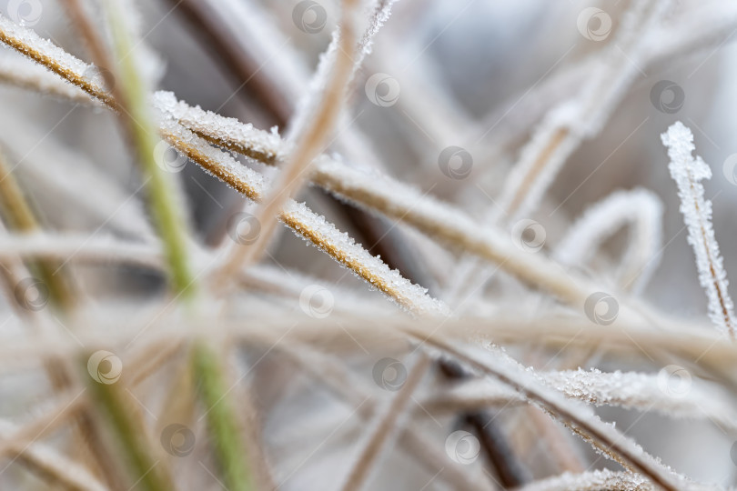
How far does the camera sit from the brown dry stalk located at x=296, y=223? Answer in a sentence. The camera is 6.0 inches from the brown dry stalk located at x=296, y=223.
